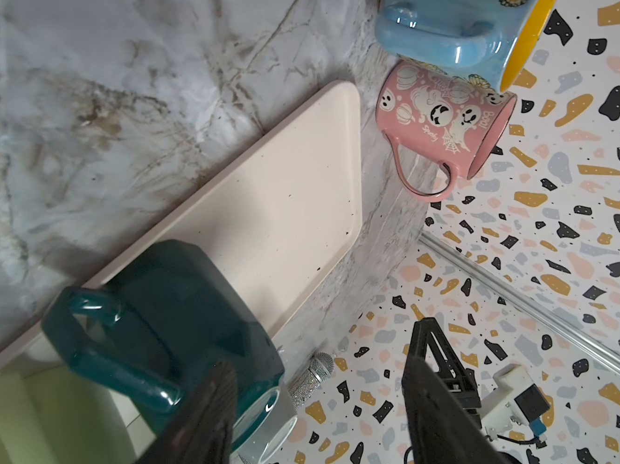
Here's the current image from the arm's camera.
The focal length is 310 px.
At a constant speed, which of the blue butterfly mug at <466, 6> or the handle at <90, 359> would the camera reach sooner if heading straight for it?
The handle

Suppose a straight sweep across the picture passes the handle and then the pink ghost-print mug at <441, 115>. Does it end on the right or left side?
Right

Using top-left origin pixel coordinates, which of the handle or the blue butterfly mug at <466, 6> has the maximum vertical coordinate?
The handle

In 'from the camera, the pink ghost-print mug at <441, 115> is on the ___ of the handle', which option is correct, left or right?
Right

If the two were slid sideways, each keeping its distance from the camera, until they overlapped in the picture, which of the handle or the pink ghost-print mug at <441, 115> would be partly hidden?
The pink ghost-print mug

